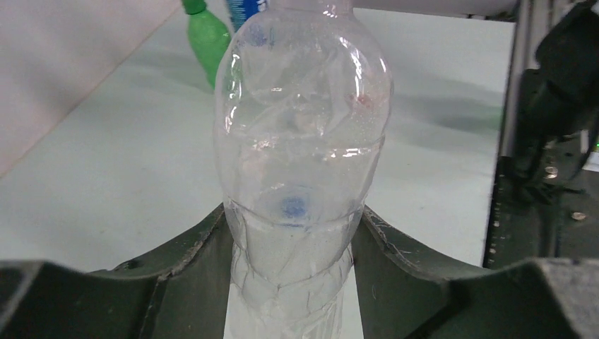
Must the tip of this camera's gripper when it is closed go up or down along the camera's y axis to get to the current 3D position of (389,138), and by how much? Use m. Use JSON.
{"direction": "up", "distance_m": 0.062}

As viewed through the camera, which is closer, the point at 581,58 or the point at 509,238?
the point at 581,58

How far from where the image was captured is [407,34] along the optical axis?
0.548m

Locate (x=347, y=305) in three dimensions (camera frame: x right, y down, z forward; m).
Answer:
(0.049, 0.142, 0.318)

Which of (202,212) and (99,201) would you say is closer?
(202,212)

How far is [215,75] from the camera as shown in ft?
1.611

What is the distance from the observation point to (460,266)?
2.91 inches

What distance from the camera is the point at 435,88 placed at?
466mm

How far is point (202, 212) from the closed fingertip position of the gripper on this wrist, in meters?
0.289

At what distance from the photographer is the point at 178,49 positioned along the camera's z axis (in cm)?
63.2

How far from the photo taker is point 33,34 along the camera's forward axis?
503 millimetres

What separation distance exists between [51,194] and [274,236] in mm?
537

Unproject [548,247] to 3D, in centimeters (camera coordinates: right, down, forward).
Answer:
(26.0, 8.2, 31.7)

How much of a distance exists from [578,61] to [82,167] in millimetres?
657

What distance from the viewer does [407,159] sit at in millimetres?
405

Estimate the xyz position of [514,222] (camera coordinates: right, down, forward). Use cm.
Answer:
(23.8, 5.9, 33.7)

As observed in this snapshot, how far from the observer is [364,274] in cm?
11.5

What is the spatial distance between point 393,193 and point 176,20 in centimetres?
64.0

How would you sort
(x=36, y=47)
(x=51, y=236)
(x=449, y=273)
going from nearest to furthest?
(x=449, y=273)
(x=51, y=236)
(x=36, y=47)

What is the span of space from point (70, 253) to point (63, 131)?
259 mm

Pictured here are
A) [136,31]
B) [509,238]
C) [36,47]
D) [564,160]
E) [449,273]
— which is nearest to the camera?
[449,273]

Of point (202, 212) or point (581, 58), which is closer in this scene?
point (581, 58)

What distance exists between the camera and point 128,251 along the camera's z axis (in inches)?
15.26

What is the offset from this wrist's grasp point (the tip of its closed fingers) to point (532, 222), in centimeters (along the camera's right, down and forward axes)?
(25.8, 4.1, 18.4)

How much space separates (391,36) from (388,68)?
9.0 cm

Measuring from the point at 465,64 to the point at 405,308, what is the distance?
517 millimetres

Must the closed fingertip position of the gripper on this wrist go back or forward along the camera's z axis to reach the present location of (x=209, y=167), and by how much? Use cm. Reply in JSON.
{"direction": "forward", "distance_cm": 29.5}
